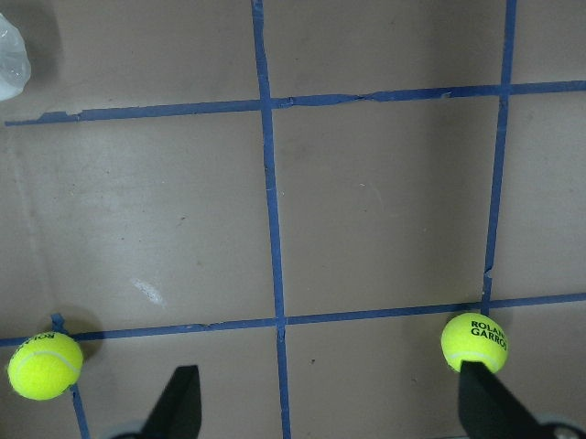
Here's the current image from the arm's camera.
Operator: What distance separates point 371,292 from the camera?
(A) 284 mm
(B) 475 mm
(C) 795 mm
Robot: (B) 475 mm
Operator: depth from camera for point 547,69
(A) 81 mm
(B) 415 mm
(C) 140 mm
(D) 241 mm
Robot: (B) 415 mm
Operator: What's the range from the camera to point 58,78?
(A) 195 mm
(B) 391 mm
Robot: (B) 391 mm
